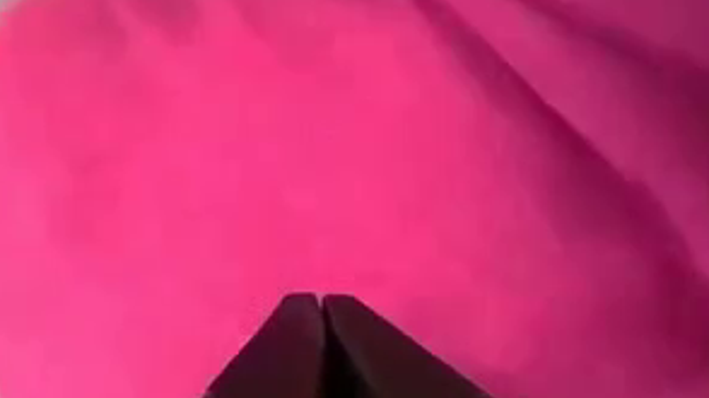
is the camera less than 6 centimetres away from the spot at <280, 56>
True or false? false
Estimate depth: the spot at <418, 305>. 13.7 centimetres
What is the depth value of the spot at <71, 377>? 15.6 centimetres
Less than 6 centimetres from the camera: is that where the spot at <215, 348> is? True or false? false
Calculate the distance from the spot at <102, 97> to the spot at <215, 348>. 5.5 centimetres
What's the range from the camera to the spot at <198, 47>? 14.8 centimetres
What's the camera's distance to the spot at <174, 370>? 15.3 centimetres
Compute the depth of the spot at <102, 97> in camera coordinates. 15.2 centimetres
